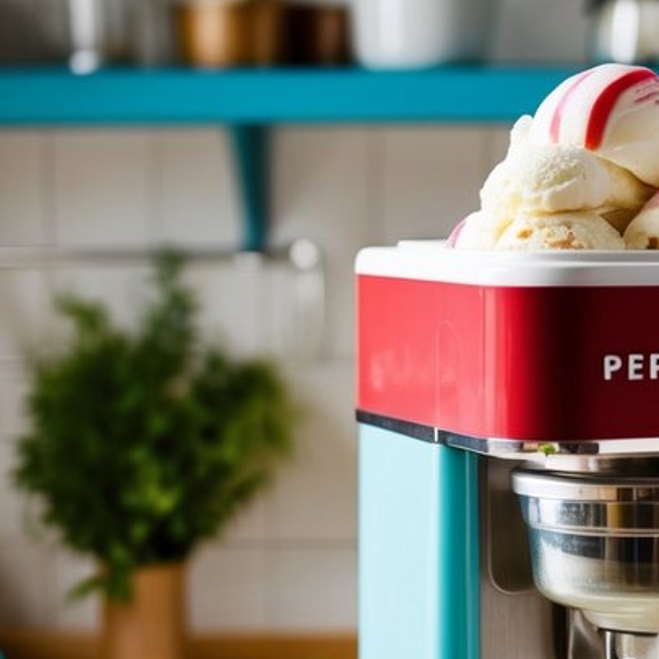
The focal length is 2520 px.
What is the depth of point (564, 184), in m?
1.385
